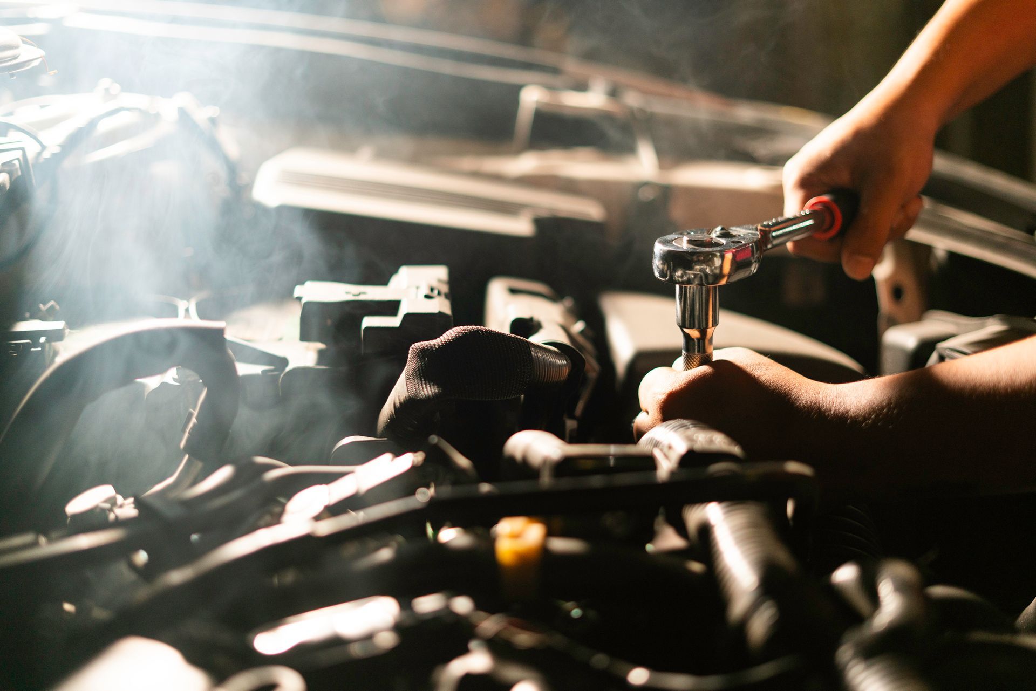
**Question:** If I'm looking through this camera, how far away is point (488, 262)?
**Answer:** 733mm

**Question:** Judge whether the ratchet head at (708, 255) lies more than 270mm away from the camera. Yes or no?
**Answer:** yes

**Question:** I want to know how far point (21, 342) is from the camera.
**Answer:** 480mm

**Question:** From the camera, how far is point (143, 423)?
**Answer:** 532mm

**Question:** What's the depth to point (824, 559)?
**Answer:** 467mm

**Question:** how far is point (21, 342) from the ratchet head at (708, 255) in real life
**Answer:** 355mm

